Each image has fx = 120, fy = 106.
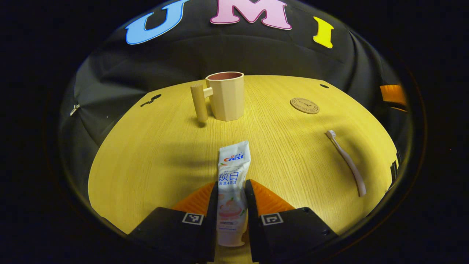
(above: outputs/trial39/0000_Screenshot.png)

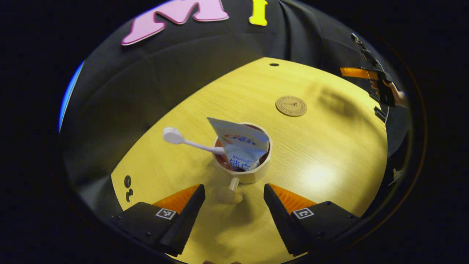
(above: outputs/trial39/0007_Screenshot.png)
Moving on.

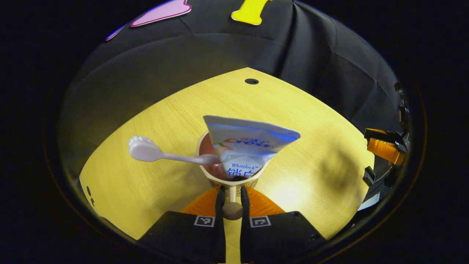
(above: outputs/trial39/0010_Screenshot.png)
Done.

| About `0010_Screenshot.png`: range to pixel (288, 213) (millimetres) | 61 |
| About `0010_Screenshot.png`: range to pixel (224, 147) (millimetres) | 86 |
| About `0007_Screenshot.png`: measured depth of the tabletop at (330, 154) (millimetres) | 198 |
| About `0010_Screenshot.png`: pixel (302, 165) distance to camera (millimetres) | 274 |
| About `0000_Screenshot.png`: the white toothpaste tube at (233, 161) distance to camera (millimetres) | 158 |
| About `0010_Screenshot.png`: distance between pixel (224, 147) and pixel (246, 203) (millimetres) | 62 |
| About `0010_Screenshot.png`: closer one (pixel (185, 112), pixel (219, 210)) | pixel (219, 210) |
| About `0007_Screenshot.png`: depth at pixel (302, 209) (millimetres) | 62 |
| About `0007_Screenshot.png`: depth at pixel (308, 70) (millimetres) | 441 |
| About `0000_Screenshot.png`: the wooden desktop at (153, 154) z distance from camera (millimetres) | 192 |
